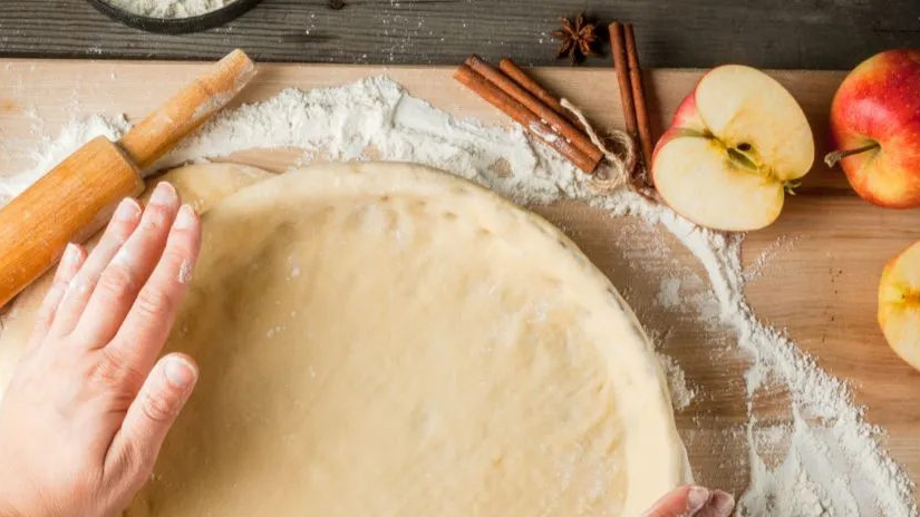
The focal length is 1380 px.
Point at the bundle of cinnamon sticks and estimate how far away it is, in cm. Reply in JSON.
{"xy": [550, 107], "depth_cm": 66.6}
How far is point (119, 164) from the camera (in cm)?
63.8
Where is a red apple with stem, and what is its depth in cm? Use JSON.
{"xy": [908, 127], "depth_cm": 63.2}
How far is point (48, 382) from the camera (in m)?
0.599
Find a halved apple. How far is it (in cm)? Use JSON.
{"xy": [733, 149], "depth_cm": 64.4}
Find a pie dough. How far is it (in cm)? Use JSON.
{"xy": [367, 474], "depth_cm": 64.2}
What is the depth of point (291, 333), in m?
0.644
